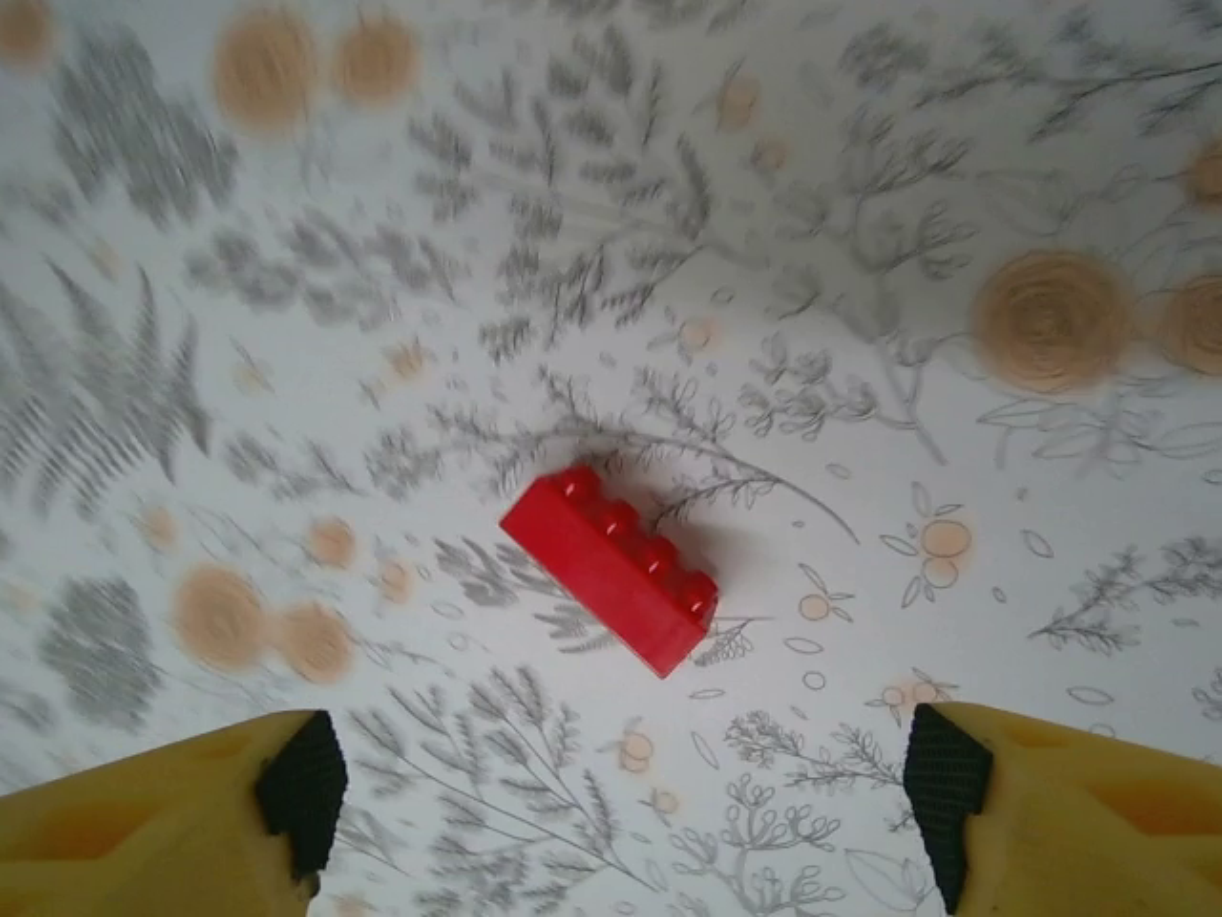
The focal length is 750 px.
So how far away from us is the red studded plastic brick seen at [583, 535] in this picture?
20.5cm

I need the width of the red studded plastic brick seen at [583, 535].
2.6cm

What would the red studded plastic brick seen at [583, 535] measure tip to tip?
6.2cm

